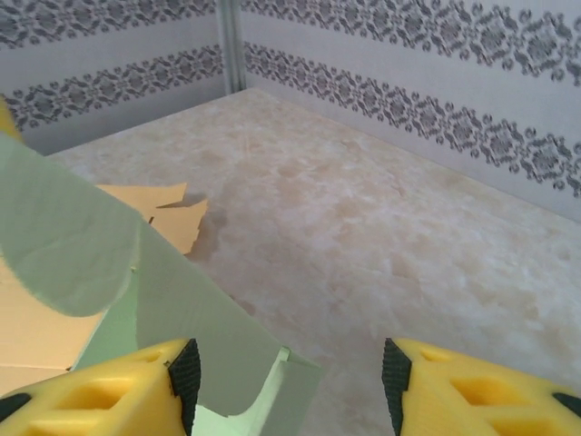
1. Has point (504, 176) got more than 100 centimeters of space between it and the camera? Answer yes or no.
No
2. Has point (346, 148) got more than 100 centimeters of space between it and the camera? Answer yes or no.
No
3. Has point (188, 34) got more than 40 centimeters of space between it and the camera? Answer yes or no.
Yes
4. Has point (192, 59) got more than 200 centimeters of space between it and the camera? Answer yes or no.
No
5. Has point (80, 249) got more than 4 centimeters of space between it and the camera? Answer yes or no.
Yes
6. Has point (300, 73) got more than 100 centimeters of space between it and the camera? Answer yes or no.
No
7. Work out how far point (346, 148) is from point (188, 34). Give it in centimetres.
About 44.7 centimeters apart.
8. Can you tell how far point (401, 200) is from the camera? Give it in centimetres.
53.1 centimeters.
